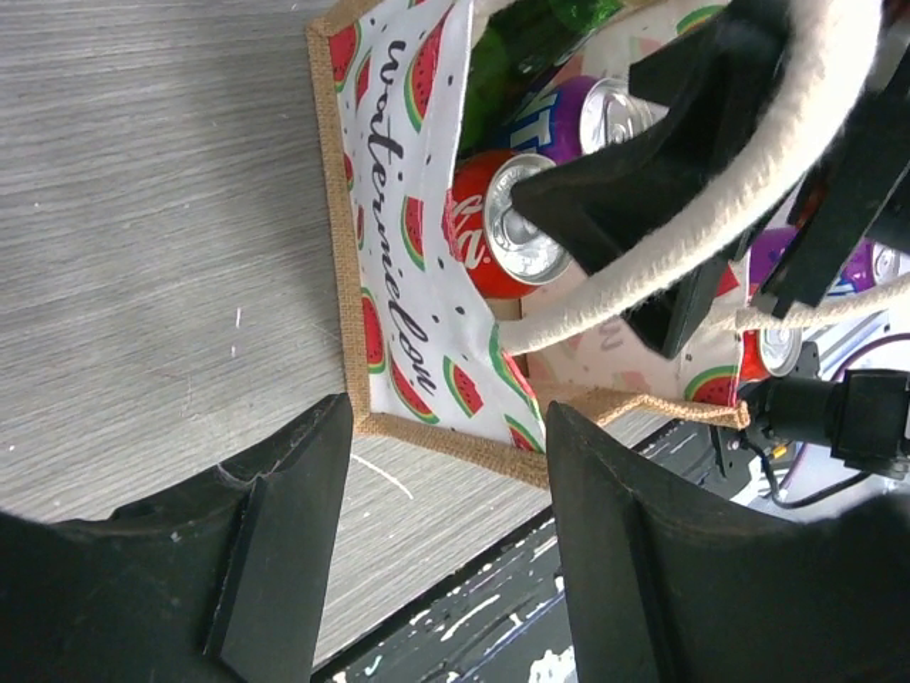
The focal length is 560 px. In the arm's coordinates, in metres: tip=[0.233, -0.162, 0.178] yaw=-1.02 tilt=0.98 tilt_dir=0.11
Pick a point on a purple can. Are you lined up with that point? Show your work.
Purple can: at (873, 263)
Going straight down, the gripper lands at: (273, 365)
Error right in the image ~ 0.427 m
Error up in the image ~ 0.074 m
Image right, in the arm's axes = (cos(yaw), sin(yaw)) = (cos(-1.02), sin(-1.02)) = (0.523, -0.852)
Image up, in the arm's axes = (-sin(yaw), cos(yaw)) = (0.852, 0.523)
Move = error right * image right + error up * image up = 0.427 * (0.523, -0.852) + 0.074 * (0.852, 0.523) = (0.286, -0.325) m
Goal = tip + move = (0.233, -0.162) + (0.286, -0.325) = (0.519, -0.487) m
Distance to move = sqrt(0.286**2 + (-0.325)**2) = 0.433 m
Lined up (within 0.02 m)? 0.433 >= 0.02, so no
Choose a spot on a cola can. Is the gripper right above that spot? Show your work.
Cola can: at (506, 255)
Going straight down, the gripper lands at: (273, 365)
Error right in the image ~ 0.060 m
Error up in the image ~ 0.050 m
Image right, in the arm's axes = (cos(yaw), sin(yaw)) = (cos(-1.02), sin(-1.02)) = (0.523, -0.852)
Image up, in the arm's axes = (-sin(yaw), cos(yaw)) = (0.852, 0.523)
Move = error right * image right + error up * image up = 0.060 * (0.523, -0.852) + 0.050 * (0.852, 0.523) = (0.074, -0.025) m
Goal = tip + move = (0.233, -0.162) + (0.074, -0.025) = (0.307, -0.187) m
Distance to move = sqrt(0.074**2 + (-0.025)**2) = 0.078 m
Lined up (within 0.02 m)? 0.078 >= 0.02, so no
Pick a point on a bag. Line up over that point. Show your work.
Bag: at (437, 383)
Going straight down, the gripper lands at: (273, 365)
Error right in the image ~ 0.043 m
Error up in the image ~ -0.003 m
Image right, in the arm's axes = (cos(yaw), sin(yaw)) = (cos(-1.02), sin(-1.02)) = (0.523, -0.852)
Image up, in the arm's axes = (-sin(yaw), cos(yaw)) = (0.852, 0.523)
Move = error right * image right + error up * image up = 0.043 * (0.523, -0.852) + (-0.003) * (0.852, 0.523) = (0.020, -0.038) m
Goal = tip + move = (0.233, -0.162) + (0.020, -0.038) = (0.253, -0.200) m
Distance to move = sqrt(0.020**2 + (-0.038)**2) = 0.043 m
Lined up before the move (within 0.02 m)? 0.043 >= 0.02, so no
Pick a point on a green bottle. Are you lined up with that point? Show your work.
Green bottle: at (529, 39)
Going straight down, the gripper lands at: (273, 365)
Error right in the image ~ 0.055 m
Error up in the image ~ 0.128 m
Image right, in the arm's axes = (cos(yaw), sin(yaw)) = (cos(-1.02), sin(-1.02)) = (0.523, -0.852)
Image up, in the arm's axes = (-sin(yaw), cos(yaw)) = (0.852, 0.523)
Move = error right * image right + error up * image up = 0.055 * (0.523, -0.852) + 0.128 * (0.852, 0.523) = (0.138, 0.020) m
Goal = tip + move = (0.233, -0.162) + (0.138, 0.020) = (0.371, -0.142) m
Distance to move = sqrt(0.138**2 + 0.020**2) = 0.139 m
Lined up (within 0.02 m)? 0.139 >= 0.02, so no
